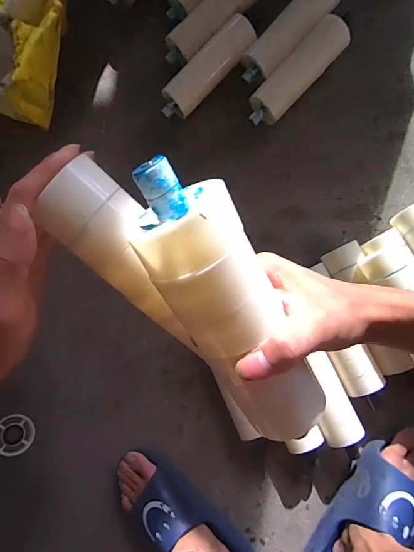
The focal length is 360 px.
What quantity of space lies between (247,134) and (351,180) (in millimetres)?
200

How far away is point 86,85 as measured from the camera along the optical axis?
71.5cm

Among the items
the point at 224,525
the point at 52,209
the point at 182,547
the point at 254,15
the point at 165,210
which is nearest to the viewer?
the point at 165,210

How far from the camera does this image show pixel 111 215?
0.800ft

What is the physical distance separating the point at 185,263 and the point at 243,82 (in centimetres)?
58.0

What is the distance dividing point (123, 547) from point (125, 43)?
0.94 m

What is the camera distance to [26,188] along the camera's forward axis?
22.7cm

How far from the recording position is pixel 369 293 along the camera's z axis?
25.1 centimetres

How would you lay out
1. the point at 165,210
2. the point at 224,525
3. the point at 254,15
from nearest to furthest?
the point at 165,210 → the point at 224,525 → the point at 254,15

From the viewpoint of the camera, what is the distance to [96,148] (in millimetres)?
685

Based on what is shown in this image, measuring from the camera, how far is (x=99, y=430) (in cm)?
65.8

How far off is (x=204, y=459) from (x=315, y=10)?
78.4cm

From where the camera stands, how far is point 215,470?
24.33 inches

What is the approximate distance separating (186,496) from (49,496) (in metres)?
0.28

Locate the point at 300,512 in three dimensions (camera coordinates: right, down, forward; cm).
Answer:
(15.9, 40.3, 59.5)

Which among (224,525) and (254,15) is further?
(254,15)

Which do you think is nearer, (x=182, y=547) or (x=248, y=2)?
(x=182, y=547)

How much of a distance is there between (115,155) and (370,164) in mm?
458

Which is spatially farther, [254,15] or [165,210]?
[254,15]

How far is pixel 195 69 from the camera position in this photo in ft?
2.10

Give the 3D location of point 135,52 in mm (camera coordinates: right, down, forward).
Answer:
(-136, -422, 699)

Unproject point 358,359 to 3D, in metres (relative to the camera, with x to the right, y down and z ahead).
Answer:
(0.230, 0.127, 0.550)

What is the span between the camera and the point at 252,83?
25.43 inches
